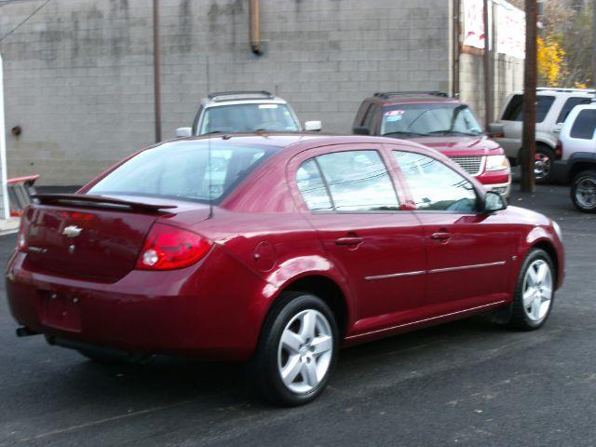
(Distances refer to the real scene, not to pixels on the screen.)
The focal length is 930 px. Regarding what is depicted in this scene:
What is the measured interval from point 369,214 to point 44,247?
204cm

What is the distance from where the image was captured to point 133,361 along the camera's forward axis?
516 centimetres

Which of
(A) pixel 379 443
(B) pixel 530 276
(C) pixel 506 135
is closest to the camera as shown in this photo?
(A) pixel 379 443

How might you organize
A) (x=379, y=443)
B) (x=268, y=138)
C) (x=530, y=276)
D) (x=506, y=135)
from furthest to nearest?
(x=506, y=135), (x=530, y=276), (x=268, y=138), (x=379, y=443)

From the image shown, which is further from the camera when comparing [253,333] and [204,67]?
[204,67]

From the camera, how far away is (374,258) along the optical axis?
5887mm

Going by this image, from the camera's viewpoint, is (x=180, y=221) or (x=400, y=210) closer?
(x=180, y=221)

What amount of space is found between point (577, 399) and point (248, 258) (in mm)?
2194

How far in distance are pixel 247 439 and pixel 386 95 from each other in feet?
40.2

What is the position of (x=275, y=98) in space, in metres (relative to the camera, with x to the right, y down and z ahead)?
(-0.40, -2.18, 16.12)

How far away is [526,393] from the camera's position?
5.68 metres

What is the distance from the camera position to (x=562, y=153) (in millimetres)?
17188

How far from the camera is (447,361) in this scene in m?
6.43

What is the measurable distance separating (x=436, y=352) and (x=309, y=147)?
1876mm

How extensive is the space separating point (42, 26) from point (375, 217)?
66.5 ft

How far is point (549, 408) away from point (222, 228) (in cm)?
218

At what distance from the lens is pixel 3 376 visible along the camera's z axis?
20.0ft

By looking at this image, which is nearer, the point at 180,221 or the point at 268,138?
the point at 180,221

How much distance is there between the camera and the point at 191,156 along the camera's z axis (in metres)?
5.94

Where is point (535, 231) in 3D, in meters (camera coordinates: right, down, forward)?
(1.86, 0.06, 7.28)

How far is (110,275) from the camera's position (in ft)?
16.7

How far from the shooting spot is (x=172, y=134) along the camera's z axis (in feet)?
76.7

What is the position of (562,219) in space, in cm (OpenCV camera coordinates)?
(440, -7, 1545)
